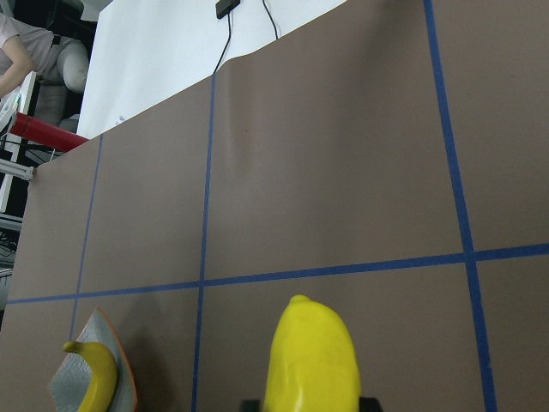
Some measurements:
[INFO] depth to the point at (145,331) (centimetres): 69.6
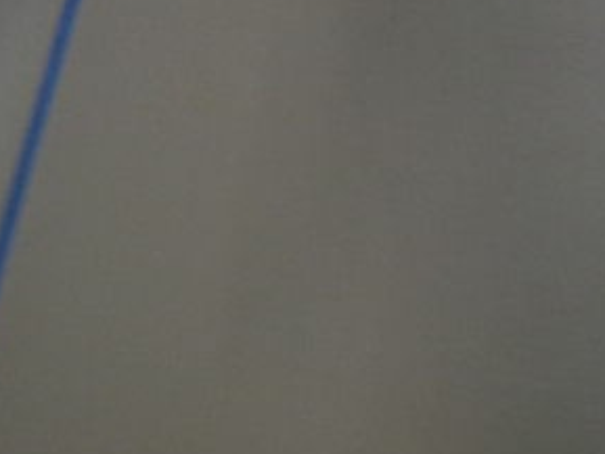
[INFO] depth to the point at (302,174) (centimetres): 46.8
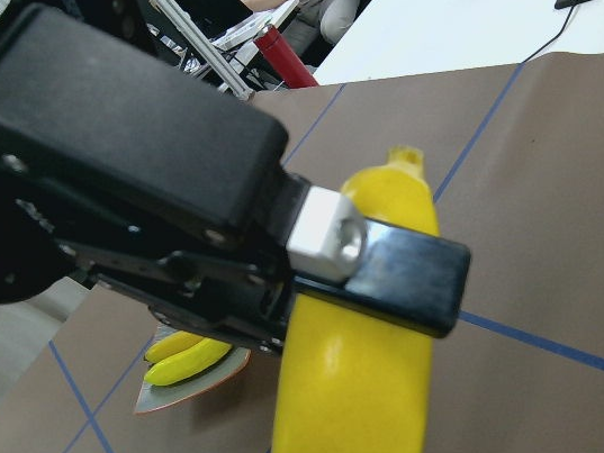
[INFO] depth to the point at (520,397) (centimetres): 46.4
